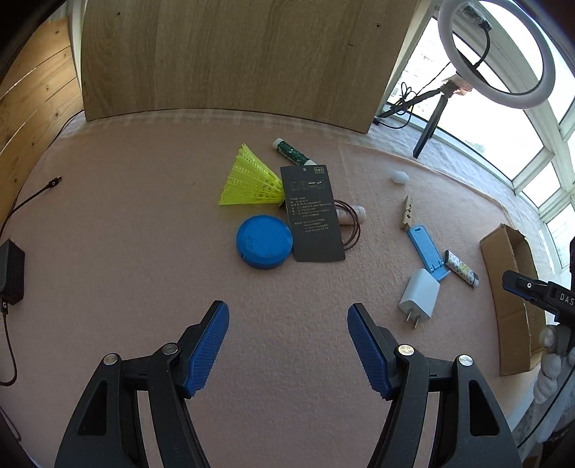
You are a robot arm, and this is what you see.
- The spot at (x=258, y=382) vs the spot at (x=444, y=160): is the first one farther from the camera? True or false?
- false
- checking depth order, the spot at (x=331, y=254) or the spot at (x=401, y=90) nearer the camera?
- Should be the spot at (x=331, y=254).
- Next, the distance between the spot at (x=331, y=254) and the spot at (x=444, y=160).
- I'd say 456 mm.
